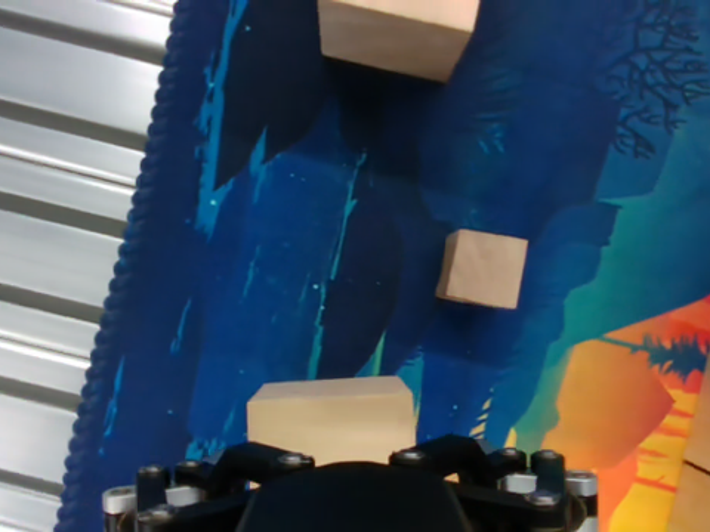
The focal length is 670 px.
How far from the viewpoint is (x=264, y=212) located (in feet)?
0.99

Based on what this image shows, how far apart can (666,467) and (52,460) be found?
276mm

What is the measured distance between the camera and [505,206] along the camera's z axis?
30.6 centimetres

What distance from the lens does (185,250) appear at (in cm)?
30.1

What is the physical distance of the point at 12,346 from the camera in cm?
29.7

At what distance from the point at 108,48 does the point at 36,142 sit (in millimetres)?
53

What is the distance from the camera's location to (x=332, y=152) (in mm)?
305

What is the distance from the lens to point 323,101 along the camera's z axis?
305mm

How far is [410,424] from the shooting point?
0.24 m

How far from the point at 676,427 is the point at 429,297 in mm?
127

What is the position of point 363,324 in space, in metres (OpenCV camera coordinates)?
(0.004, 0.027, 0.302)

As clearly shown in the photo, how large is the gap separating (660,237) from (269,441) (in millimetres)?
199

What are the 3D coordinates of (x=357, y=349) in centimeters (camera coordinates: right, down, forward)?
(0.1, 3.8, 30.2)

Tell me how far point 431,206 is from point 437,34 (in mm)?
78

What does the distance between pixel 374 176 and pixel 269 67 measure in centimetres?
6.9

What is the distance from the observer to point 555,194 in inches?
12.10

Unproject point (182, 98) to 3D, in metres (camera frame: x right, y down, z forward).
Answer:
(-0.078, -0.076, 0.303)

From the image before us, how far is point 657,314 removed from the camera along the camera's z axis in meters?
0.31
